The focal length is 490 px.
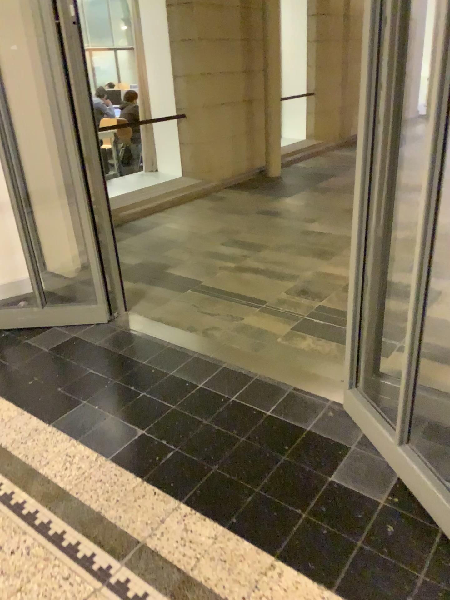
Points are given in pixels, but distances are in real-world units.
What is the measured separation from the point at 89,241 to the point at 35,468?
4.72 ft

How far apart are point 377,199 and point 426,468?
39.1 inches

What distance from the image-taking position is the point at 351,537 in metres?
1.64

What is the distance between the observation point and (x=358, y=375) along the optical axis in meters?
2.30

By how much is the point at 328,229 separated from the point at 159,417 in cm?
286

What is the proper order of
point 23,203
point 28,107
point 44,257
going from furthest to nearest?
point 44,257 > point 28,107 > point 23,203

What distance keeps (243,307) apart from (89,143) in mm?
1378

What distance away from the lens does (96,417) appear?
2309mm

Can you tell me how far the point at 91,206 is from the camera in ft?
9.64

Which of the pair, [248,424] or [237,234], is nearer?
[248,424]

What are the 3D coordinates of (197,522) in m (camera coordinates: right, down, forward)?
(-0.10, 0.80, 1.73)

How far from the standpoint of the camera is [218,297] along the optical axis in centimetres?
342

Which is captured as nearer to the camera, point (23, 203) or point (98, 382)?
point (98, 382)

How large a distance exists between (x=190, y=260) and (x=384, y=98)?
2552 millimetres

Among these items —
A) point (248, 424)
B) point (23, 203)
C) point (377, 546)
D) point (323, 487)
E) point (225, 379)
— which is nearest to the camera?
point (377, 546)

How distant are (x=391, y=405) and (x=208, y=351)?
1160 mm

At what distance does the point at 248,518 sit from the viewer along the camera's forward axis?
5.70ft

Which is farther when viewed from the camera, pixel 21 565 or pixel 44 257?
pixel 44 257

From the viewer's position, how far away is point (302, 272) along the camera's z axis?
3.73 metres

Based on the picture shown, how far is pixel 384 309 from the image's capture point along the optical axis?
72.8 inches

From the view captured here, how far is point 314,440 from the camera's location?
2.06 m

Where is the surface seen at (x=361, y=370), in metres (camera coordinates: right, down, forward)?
(0.63, 0.36, 2.29)

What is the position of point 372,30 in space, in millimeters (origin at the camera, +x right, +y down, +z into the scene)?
(518, -915, 1721)
